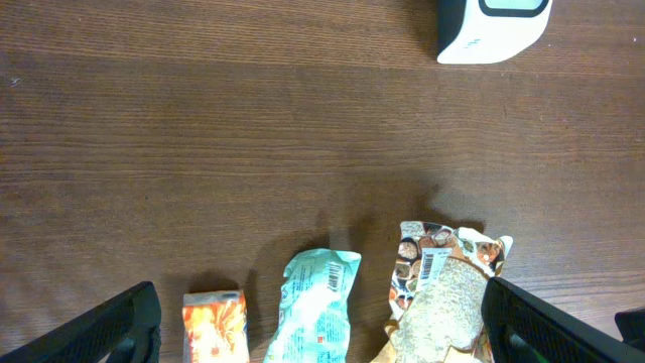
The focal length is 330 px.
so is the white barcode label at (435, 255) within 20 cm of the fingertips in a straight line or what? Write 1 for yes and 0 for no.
0
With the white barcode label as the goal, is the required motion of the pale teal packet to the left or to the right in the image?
right
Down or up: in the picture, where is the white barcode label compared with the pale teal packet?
up
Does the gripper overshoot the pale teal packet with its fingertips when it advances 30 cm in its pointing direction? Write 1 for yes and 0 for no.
1
